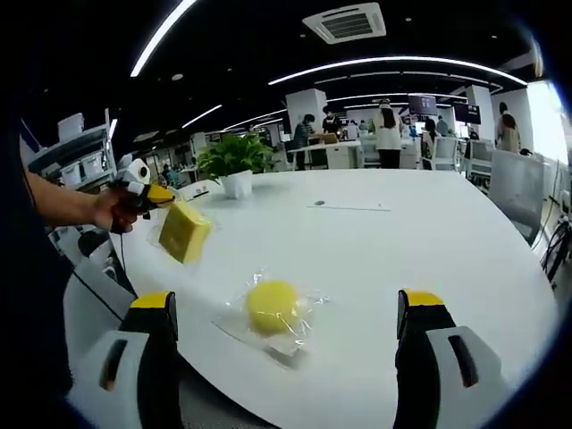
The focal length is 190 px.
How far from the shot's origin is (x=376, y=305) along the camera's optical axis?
236mm

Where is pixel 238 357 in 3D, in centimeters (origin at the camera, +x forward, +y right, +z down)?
(19.2, -6.7, 20.1)

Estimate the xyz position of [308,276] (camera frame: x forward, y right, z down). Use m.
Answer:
(0.333, 0.040, 0.122)

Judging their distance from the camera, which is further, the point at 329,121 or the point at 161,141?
the point at 161,141

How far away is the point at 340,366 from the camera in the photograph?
161 millimetres

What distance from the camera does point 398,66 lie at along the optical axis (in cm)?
296.0

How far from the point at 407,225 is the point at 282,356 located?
1.355 ft

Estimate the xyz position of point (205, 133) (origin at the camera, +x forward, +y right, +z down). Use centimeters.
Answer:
(527.1, -263.5, -247.4)

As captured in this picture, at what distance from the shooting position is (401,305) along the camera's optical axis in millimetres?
84

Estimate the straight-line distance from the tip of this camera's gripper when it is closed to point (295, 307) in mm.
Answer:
128

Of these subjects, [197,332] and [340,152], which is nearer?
[197,332]

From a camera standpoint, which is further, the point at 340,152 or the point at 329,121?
the point at 329,121

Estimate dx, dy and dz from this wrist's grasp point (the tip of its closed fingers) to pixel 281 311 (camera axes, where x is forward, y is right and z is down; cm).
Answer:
(9.5, -2.0, 7.7)

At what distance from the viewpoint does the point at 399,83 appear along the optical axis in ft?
13.726

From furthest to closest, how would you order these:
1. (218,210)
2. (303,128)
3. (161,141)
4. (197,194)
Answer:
(161,141) → (303,128) → (197,194) → (218,210)

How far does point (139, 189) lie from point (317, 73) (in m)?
5.294

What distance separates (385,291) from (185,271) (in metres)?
0.439

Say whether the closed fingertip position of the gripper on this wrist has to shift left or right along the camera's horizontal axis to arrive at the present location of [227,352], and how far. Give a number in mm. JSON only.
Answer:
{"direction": "left", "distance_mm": 96}

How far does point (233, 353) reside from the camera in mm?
199

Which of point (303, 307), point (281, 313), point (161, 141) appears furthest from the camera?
point (161, 141)

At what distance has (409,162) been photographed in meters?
2.525

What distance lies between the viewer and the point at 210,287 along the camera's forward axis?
13.41 inches

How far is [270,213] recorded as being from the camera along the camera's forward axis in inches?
26.12

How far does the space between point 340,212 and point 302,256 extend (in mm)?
235

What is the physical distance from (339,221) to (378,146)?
7.779 feet

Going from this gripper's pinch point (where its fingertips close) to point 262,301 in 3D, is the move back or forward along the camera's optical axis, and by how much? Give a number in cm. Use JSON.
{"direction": "forward", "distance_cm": 11.6}

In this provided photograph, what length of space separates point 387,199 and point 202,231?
576 mm
